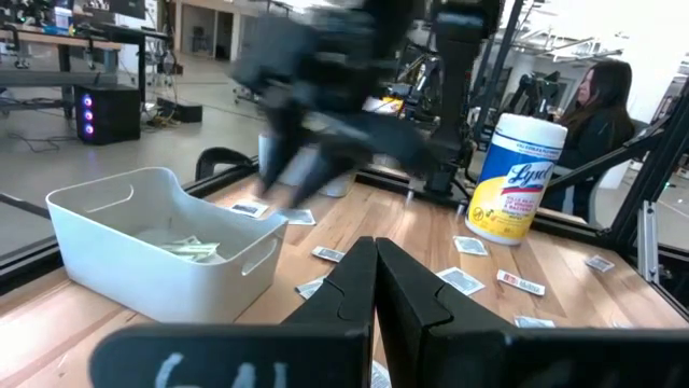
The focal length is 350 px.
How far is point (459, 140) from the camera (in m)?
0.68
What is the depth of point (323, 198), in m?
0.65
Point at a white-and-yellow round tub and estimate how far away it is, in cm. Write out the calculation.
Location: (517, 178)
Edge pixels: (493, 240), (535, 119)
Span in pixels = √((535 - 493)² + (240 - 119)²) = 128 px
Physical span ≈ 21.4 cm
Distance from the camera = focal length · physical span / span in pixels = 350 · 21.4 / 128 = 58.5 cm
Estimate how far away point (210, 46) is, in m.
4.93
